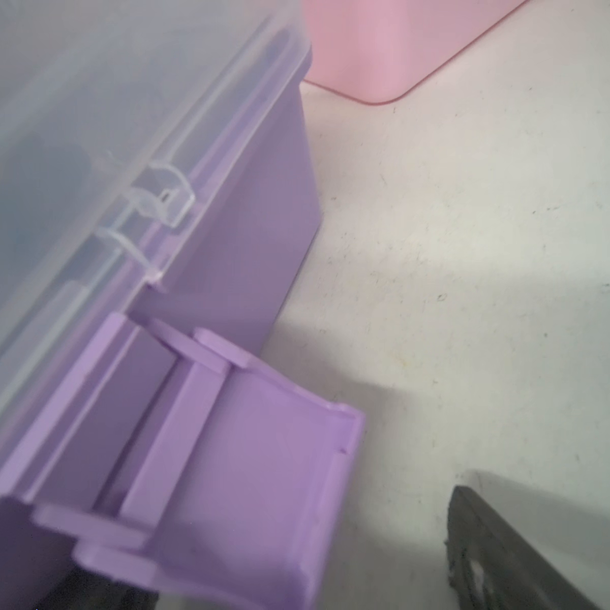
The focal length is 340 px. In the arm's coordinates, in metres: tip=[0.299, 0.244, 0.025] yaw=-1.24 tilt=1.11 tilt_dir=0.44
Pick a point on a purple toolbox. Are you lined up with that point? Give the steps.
Purple toolbox: pixel (44, 230)
Where the gripper would land if lowered vertically: (296, 518)
Error right in the picture ≈ -0.031 m
Error up in the picture ≈ 0.033 m
Picture right, in the arm's axes = (cos(yaw), sin(yaw)) = (cos(-1.24), sin(-1.24)) = (0.325, -0.946)
Picture up, in the arm's axes = (-sin(yaw), cos(yaw)) = (0.946, 0.325)
Move = error right · picture right + error up · picture up = -0.031 · (0.325, -0.946) + 0.033 · (0.946, 0.325) = (0.021, 0.040) m
New position = tip + move = (0.299, 0.244) + (0.021, 0.040) = (0.320, 0.284) m
Distance to move = √(0.021² + 0.040²) = 0.045 m
Lined up (within 0.02 m)? 0.045 ≥ 0.02, so no
